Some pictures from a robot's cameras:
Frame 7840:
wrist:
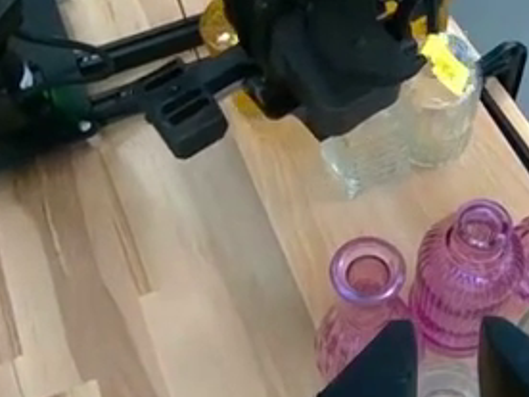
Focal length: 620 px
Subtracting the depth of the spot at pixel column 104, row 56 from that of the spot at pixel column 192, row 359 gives -0.139 m.
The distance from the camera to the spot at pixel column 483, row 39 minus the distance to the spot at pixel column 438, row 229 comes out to 1.399 m.
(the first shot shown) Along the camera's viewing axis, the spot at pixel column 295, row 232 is 0.461 m out.
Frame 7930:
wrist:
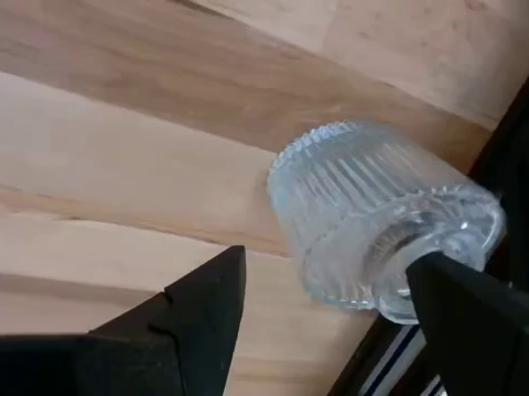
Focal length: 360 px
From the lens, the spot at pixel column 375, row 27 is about 0.139 m away.
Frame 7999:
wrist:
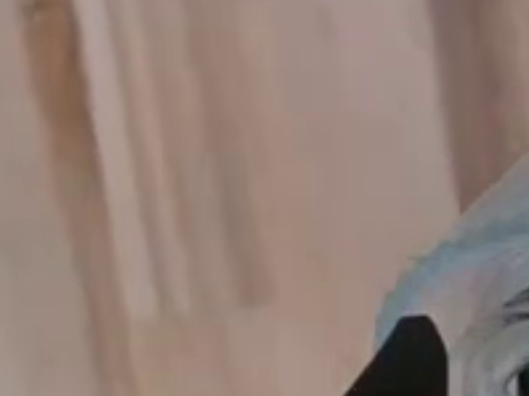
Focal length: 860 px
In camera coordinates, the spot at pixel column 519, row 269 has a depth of 0.105 m.
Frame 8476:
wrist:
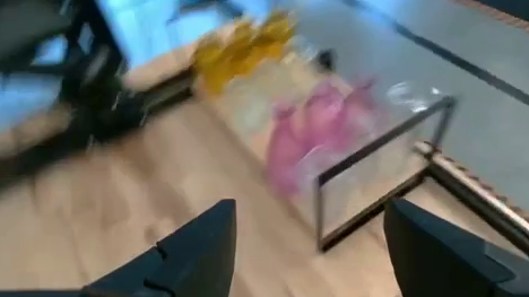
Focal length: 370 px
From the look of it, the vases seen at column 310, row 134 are 0.503 m from the camera.
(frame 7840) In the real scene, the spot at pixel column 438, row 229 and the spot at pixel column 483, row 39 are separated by 1.571 m, point to point.
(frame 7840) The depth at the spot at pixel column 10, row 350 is 0.495 m.
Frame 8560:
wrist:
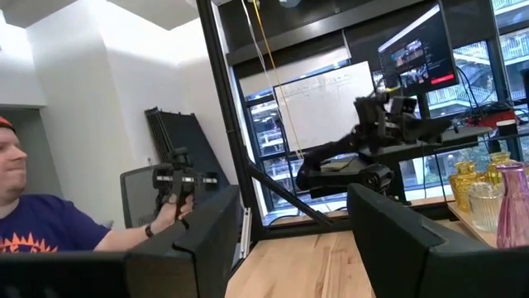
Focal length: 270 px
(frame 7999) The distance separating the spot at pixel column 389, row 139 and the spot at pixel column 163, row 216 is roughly 0.060 m.
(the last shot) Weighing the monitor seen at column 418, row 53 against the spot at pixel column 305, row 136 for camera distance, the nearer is the monitor seen at column 418, row 53.
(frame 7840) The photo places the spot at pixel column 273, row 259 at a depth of 0.501 m.
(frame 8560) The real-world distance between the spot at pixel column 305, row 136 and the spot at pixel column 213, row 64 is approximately 2.627 m.
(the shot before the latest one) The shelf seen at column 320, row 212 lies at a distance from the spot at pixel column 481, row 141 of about 1.540 m.
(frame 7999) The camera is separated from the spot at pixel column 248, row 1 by 0.210 m.
